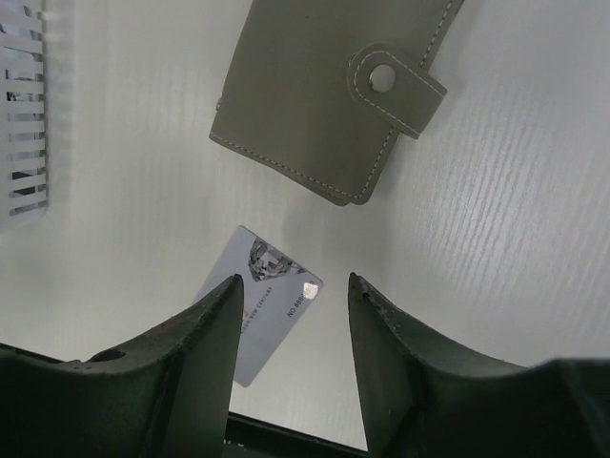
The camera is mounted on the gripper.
- How far away from the viewer does the card holder near (324, 105) sit?
[a] 3.3 inches [b] 1.9 inches [c] 5.9 inches
- c
- how far away is the surface at (428, 419) from the camera in this shot
[a] 2.3 inches [b] 4.9 inches [c] 1.1 inches
- a
- Nearer to camera: the surface at (57, 280), or the snap button near (383, 78)?
[a] the surface at (57, 280) [b] the snap button near (383, 78)
- b
- Between the snap button near (383, 78) and the card holder near (324, 105), what's the distance? Use inches.
- 1.2 inches
- What depth does the camera see the surface at (352, 285) at?
[a] 9.3 inches [b] 1.9 inches [c] 3.2 inches [d] 5.4 inches
- d
